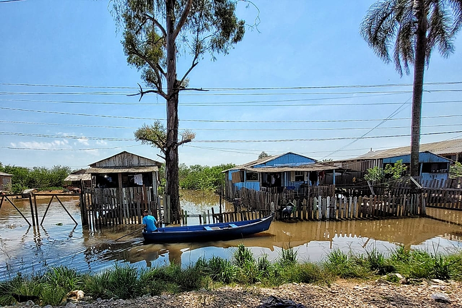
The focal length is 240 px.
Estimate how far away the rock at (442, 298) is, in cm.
391.8
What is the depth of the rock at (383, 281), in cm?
498.2
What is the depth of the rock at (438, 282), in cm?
471.5
